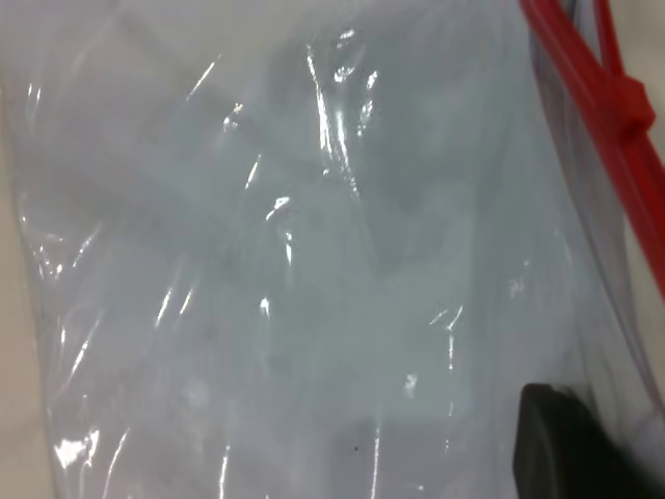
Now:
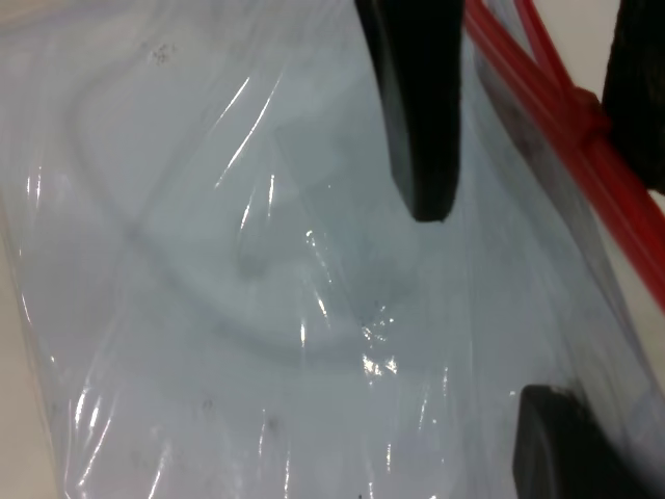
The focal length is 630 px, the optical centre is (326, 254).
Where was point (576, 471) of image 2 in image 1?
on the gripper
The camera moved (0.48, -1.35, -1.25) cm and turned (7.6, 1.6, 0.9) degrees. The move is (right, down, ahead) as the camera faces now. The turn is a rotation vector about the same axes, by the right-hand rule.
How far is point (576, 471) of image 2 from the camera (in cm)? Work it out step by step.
Match in image 1: it moves with the camera, so can't triangulate
Depth by eye ~ 9.3 cm
